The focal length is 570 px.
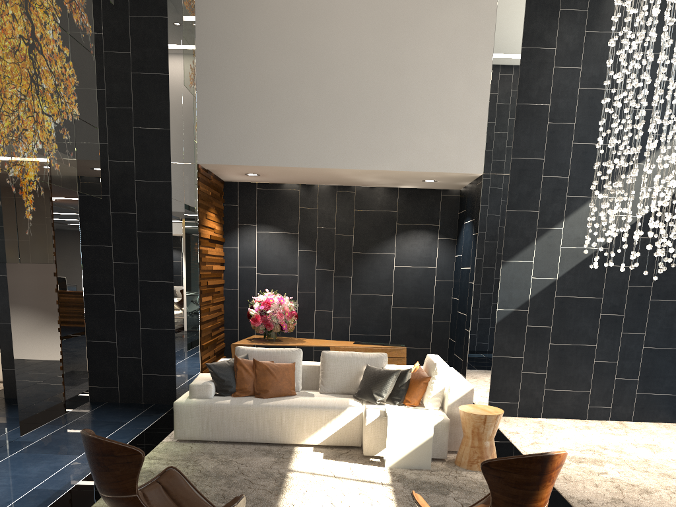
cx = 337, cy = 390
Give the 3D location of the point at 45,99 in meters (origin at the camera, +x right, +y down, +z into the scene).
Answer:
(-2.06, -2.05, 4.00)

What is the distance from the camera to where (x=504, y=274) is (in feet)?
21.7

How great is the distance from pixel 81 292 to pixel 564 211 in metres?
5.66

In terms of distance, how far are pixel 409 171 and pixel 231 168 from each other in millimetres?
2056

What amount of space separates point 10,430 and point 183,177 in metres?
3.27

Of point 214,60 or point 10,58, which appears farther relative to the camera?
point 214,60

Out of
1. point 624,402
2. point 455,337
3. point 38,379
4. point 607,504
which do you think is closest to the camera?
point 607,504

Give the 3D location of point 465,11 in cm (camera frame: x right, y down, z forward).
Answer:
(135, -402, 604)

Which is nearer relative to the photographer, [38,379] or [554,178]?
[554,178]

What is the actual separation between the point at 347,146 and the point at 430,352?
3.06m

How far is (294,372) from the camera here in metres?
5.84

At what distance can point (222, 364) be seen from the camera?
5.64 m

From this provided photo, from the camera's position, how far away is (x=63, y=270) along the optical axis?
21.9 ft

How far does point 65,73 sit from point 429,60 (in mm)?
3757

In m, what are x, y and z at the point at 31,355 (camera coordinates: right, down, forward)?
(-5.24, -0.59, 9.72)

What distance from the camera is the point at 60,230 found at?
6.57 m

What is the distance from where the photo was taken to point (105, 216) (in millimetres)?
6534

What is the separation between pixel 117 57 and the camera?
6.19 meters

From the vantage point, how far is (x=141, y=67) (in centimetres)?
620

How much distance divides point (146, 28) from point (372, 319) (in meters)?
4.29

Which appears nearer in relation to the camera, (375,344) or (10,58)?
(10,58)

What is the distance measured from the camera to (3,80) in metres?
3.52

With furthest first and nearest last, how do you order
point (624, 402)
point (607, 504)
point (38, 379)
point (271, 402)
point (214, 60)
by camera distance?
1. point (38, 379)
2. point (624, 402)
3. point (214, 60)
4. point (271, 402)
5. point (607, 504)
